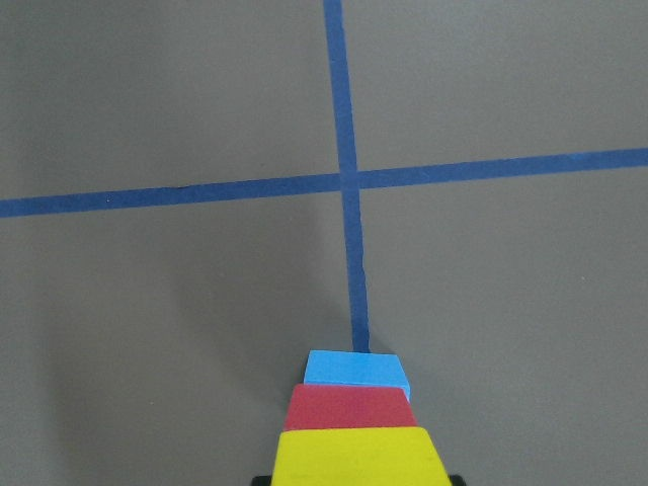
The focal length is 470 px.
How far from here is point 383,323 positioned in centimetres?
26.8

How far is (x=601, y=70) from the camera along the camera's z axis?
0.838ft

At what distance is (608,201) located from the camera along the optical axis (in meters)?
0.260

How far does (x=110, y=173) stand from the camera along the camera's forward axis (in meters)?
0.265

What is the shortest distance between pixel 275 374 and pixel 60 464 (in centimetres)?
14.1

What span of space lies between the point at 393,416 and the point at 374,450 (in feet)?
0.114

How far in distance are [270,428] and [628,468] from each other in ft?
0.683

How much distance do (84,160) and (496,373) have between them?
10.36 inches

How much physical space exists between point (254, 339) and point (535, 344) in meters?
0.160

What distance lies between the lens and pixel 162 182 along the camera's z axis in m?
0.265

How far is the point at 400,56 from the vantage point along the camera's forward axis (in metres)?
0.258

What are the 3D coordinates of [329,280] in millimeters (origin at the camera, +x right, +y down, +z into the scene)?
(3, 20, 267)

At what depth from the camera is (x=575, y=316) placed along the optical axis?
26.5 centimetres

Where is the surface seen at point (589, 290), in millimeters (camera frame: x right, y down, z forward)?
(149, 25, 264)

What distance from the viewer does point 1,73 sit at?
10.35 inches

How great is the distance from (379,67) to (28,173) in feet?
0.677

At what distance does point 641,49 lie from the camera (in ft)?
0.834

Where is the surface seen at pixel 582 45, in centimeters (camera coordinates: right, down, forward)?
(14.1, -10.9, 25.5)
